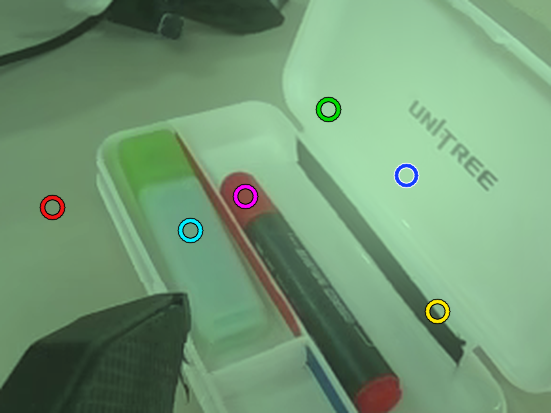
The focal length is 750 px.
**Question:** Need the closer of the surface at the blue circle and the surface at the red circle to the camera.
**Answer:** The surface at the blue circle

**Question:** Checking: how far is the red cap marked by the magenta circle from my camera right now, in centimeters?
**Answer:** 30.8 cm

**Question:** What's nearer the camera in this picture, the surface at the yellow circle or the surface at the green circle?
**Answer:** The surface at the yellow circle

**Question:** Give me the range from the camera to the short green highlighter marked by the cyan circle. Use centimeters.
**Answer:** 29.8 cm

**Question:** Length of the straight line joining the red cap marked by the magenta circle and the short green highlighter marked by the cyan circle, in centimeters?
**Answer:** 2.7 cm

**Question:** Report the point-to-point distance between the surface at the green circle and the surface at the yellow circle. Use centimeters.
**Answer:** 10.8 cm

